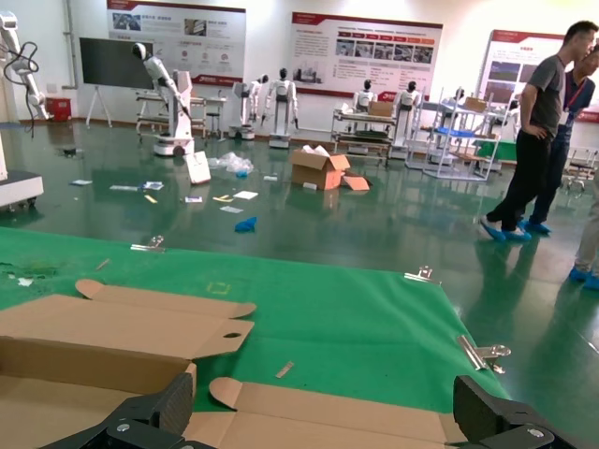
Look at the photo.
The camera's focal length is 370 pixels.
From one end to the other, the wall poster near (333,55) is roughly 220 cm.
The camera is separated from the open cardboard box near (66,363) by 43 cm.
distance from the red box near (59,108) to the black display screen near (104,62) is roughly 108 cm
